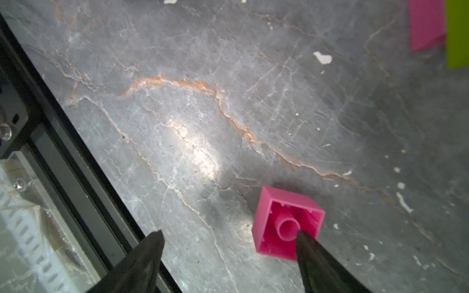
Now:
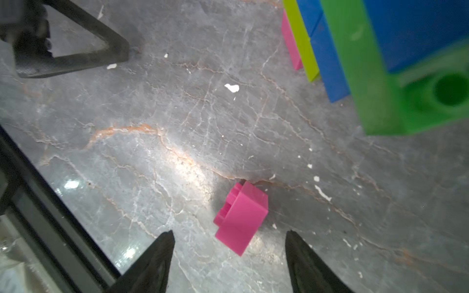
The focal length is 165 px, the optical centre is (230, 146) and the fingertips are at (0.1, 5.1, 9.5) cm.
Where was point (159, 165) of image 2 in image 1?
[211, 132]
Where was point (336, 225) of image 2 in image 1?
[410, 240]
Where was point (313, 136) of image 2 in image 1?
[411, 136]
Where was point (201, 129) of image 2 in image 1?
[271, 100]
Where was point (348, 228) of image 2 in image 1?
[424, 246]
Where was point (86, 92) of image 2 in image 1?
[133, 27]
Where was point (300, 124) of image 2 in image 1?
[399, 120]
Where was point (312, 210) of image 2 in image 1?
[385, 218]
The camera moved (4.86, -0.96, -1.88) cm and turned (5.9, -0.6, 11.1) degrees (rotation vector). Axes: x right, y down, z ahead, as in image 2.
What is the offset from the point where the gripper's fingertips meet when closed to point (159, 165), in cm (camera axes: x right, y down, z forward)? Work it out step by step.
Match in image 1: (211, 132)
Lens distortion: small
Without the rotation = (211, 132) rotated by (-5.9, 0.6, -11.1) degrees = (212, 153)
Disparity in x = 212 - 159 = 53 px
Pixels from centre = 212 - 230 = -18 px
Depth = (focal length * move right - pixels from centre * move ahead) / disparity = (165 * 4.86 - (-18) * (-1.88)) / 53 = (801.9 - 33.84) / 53 = 768.06 / 53 = 14.5 cm
Right of the camera = (x - centre x) * depth / focal length = (159 - 230) * 14.5 / 165 = -6.2 cm
Down from the camera = (y - centre y) * depth / focal length = (165 - 146) * 14.5 / 165 = 1.7 cm
From the fingertips = (right, down, depth) - fingertips = (-6.2, 1.7, 14.5) - (0.1, 5.1, 9.5) = (-6.3, -3.4, 5.0) cm
If I closed now, would that point be between the fingertips? no
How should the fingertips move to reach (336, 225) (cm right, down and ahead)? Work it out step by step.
Match in image 1: (410, 240)
Lens distortion: small
Without the rotation = (410, 240) rotated by (-5.9, 0.6, -11.1) degrees = (442, 225)
Disparity in x = 442 - 336 = 106 px
Pixels from centre = 442 - 230 = 212 px
Depth = (focal length * move right - pixels from centre * move ahead) / disparity = (165 * 4.86 - 212 * (-1.88)) / 106 = (801.9 - (-398.56)) / 106 = 1200.46 / 106 = 11.3 cm
Right of the camera ≈ 7.3 cm
Down from the camera ≈ 5.1 cm
From the fingertips = (right, down, depth) - fingertips = (7.3, 5.1, 11.3) - (0.1, 5.1, 9.5) = (7.2, 0.0, 1.8) cm
If I closed now, would that point be between the fingertips? no
